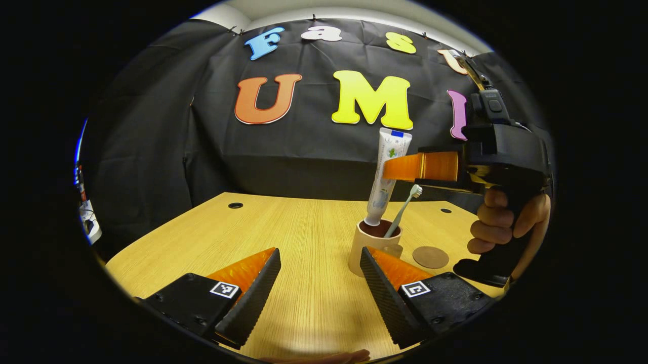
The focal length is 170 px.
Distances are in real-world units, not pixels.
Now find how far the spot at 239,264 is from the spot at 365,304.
185 mm
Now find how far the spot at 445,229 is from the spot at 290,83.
826 mm
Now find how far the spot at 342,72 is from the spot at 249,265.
769 mm
